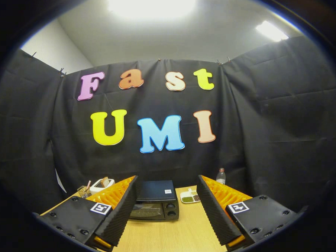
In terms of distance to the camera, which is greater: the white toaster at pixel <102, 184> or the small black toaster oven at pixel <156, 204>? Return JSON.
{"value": "white toaster"}
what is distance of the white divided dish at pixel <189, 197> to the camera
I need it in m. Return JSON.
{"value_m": 0.601}
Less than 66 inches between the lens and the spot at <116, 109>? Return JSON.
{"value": true}
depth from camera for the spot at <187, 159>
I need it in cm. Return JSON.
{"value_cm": 90.2}
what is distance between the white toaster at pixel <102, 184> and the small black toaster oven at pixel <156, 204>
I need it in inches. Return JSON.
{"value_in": 15.7}
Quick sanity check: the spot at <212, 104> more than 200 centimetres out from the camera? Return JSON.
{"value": false}
